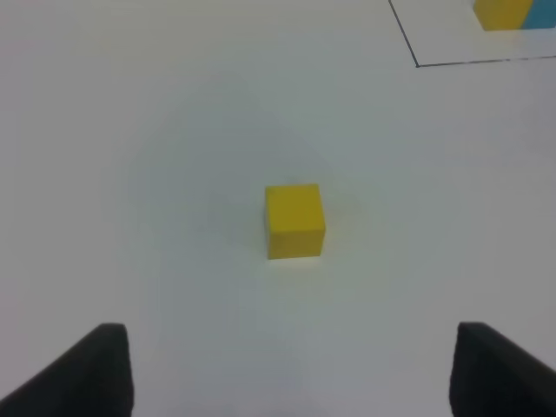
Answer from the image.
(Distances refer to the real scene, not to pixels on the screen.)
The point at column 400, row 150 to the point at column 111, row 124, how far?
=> 24.6cm
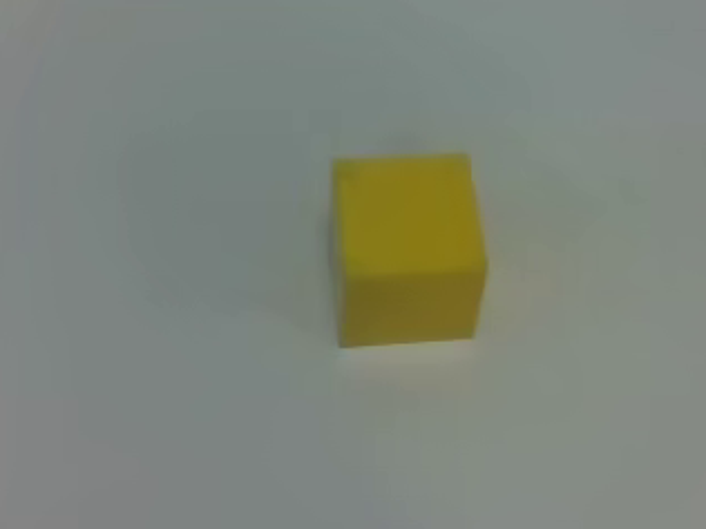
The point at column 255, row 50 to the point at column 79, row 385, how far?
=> 13.3cm
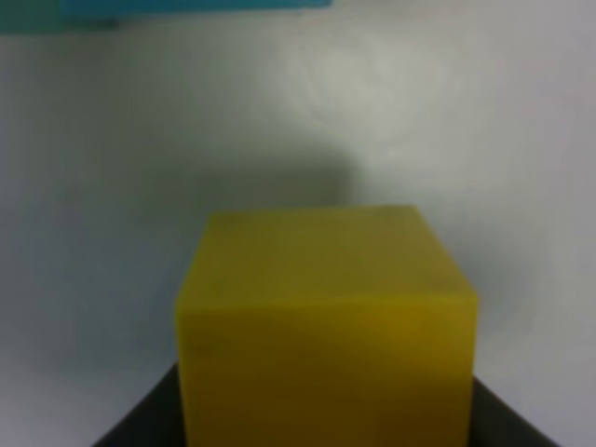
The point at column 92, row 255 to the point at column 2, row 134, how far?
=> 3.3cm
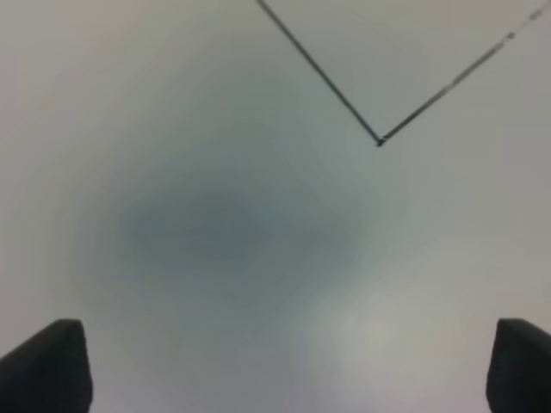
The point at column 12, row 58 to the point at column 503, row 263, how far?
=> 31.0cm
